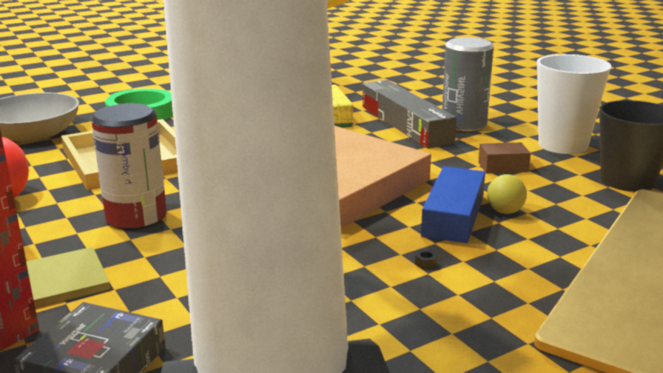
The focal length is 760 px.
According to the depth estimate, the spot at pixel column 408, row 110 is 104.4 centimetres from the camera.
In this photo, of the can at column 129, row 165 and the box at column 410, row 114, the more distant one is the box.
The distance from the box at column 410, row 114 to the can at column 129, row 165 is 42.2 centimetres.
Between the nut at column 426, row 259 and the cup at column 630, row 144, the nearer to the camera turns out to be the nut.
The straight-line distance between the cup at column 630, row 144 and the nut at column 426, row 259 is 30.5 centimetres.
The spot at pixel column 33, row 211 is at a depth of 84.7 centimetres.
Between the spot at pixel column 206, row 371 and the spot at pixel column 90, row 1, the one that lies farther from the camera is the spot at pixel column 90, row 1.
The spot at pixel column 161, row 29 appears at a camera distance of 168.0 centimetres.
